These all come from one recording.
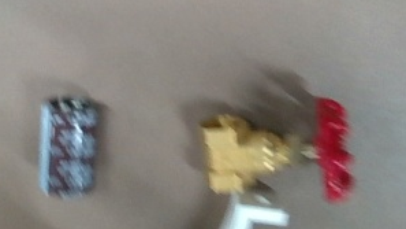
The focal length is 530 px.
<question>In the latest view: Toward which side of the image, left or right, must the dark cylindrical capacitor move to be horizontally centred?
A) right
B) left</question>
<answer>A</answer>
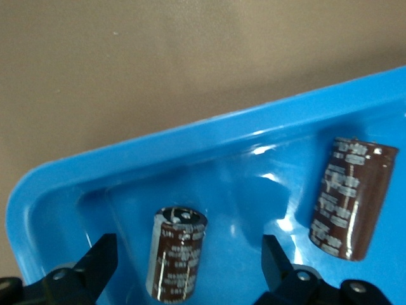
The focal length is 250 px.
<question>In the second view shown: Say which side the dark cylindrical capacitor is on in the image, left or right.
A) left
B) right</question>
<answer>B</answer>
